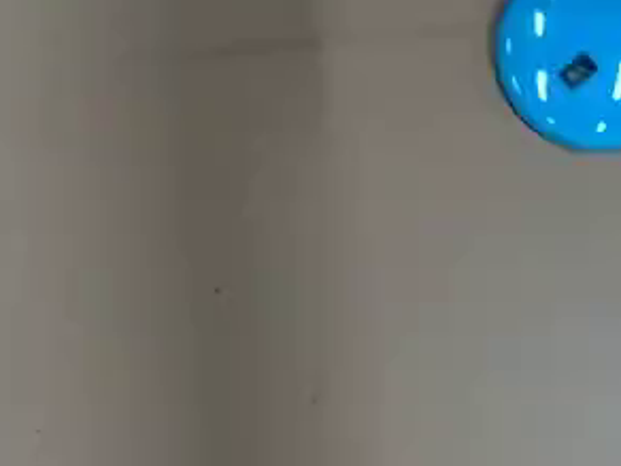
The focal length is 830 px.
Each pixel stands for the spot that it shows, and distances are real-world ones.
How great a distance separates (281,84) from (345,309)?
0.161m

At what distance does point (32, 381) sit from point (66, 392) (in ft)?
0.081

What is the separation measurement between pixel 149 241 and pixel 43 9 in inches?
6.87

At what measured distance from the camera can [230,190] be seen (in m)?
0.572

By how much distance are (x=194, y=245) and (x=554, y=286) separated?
25.1 cm

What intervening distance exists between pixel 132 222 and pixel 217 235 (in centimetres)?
5.9

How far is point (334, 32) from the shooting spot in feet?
1.941

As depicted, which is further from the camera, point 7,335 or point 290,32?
point 290,32

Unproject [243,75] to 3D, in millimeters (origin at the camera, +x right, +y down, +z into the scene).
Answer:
(-47, -107, 581)

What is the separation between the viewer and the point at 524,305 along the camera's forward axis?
589 mm

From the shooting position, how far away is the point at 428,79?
596 millimetres

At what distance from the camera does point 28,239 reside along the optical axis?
552mm

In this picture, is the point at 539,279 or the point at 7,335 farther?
the point at 539,279

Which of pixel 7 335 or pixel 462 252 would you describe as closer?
pixel 7 335

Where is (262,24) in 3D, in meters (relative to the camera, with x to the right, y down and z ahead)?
(-0.034, -0.141, 0.586)

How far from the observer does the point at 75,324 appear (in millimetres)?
550

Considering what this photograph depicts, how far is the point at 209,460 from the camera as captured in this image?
0.551 m

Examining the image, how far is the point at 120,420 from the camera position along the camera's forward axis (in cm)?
54.7

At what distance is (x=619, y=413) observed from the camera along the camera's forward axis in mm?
590

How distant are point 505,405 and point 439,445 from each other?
5.4 centimetres

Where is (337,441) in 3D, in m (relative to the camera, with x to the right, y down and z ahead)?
(0.018, 0.144, 0.564)
